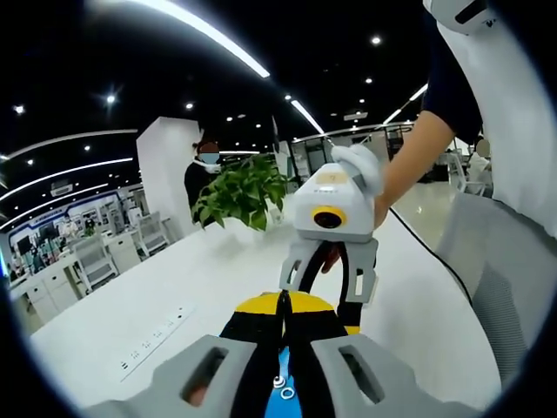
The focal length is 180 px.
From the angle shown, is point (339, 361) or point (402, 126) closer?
point (339, 361)

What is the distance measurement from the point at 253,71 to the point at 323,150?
144.12 inches

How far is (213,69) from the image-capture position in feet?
6.980

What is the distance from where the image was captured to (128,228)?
2164 mm

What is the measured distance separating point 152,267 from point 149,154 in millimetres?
3124

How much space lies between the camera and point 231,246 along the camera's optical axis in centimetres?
73.5

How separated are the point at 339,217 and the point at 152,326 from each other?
0.457 meters

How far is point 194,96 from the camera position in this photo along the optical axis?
2671 millimetres

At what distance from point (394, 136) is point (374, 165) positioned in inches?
252.30

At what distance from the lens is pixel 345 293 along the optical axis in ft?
0.473

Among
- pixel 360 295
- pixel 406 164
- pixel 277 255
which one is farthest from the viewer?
pixel 277 255

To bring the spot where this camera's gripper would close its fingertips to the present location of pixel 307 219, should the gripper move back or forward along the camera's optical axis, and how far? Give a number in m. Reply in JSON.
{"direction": "forward", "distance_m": 0.038}

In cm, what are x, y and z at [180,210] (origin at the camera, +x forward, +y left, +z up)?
(277.1, 172.0, -1.5)

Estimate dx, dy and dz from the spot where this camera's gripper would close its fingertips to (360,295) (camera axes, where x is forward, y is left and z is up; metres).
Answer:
(0.022, -0.065, -0.017)

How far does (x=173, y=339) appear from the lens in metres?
0.249

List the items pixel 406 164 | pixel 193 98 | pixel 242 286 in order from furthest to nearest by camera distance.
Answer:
pixel 193 98 > pixel 242 286 > pixel 406 164

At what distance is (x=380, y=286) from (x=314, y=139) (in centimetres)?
564.7

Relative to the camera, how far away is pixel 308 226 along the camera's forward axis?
0.161 m

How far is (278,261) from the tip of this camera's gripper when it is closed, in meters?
0.426

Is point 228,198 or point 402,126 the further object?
point 402,126

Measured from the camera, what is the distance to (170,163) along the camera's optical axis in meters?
2.688

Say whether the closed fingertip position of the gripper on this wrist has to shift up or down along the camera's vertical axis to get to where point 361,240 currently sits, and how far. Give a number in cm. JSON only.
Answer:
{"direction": "up", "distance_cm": 2.9}

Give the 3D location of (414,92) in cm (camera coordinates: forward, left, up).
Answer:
(332.3, -368.7, 324.9)

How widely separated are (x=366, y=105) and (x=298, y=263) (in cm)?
599.9

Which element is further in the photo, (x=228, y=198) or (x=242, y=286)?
(x=228, y=198)

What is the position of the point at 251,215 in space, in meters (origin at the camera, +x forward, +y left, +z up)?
(0.649, 0.111, -0.022)

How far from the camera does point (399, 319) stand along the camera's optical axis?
0.695 feet
